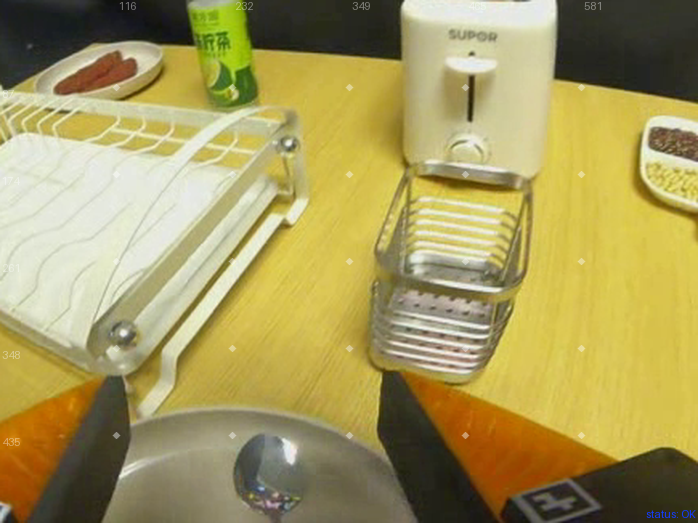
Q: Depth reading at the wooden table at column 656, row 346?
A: 29.2 cm
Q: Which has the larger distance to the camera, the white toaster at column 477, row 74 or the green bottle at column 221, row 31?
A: the green bottle
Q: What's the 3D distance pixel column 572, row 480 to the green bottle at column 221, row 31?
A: 51.3 cm
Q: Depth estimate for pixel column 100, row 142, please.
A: 51.8 cm
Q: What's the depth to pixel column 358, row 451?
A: 24.6 cm
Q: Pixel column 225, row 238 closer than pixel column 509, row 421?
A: no
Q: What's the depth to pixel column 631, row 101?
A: 53.9 cm
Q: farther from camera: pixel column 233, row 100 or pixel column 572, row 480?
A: pixel column 233, row 100
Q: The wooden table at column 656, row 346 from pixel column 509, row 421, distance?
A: 23.2 cm
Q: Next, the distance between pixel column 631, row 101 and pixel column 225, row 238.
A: 50.1 cm
